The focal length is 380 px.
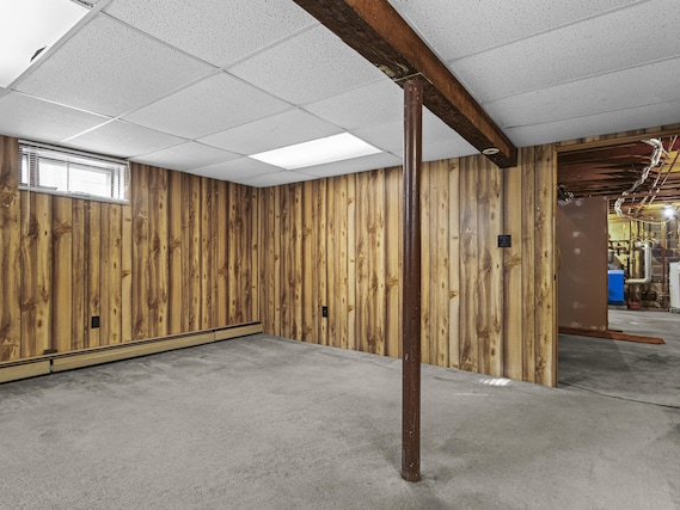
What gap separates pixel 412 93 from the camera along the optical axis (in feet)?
6.60

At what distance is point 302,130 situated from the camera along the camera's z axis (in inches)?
127

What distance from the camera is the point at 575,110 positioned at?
274 cm

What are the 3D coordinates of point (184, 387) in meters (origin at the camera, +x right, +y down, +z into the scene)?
(-1.34, 1.14, 3.31)

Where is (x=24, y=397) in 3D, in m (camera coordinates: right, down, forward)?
(-2.51, 1.13, 3.07)

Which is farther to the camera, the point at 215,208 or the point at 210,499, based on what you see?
the point at 215,208

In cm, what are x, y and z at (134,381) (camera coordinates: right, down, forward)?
(-185, 114, 347)

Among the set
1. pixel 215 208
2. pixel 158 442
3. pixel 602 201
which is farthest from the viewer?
pixel 602 201

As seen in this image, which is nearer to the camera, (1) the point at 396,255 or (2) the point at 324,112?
(2) the point at 324,112

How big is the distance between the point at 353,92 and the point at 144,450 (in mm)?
2505

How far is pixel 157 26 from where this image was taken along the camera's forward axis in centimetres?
181

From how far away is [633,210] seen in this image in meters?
9.22

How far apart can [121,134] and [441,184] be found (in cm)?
310

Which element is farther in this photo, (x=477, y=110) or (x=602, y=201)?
(x=602, y=201)

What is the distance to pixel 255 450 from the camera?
87.1 inches

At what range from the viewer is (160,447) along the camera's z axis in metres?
2.25

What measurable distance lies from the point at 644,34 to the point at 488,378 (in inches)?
113

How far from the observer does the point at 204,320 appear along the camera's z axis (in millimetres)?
5058

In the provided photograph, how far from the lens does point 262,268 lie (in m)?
5.77

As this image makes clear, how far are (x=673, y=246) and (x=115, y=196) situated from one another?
37.5 ft

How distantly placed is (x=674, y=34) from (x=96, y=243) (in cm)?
480

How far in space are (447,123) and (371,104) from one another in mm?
542

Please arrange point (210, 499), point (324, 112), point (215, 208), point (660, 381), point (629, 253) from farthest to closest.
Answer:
point (629, 253) → point (215, 208) → point (660, 381) → point (324, 112) → point (210, 499)
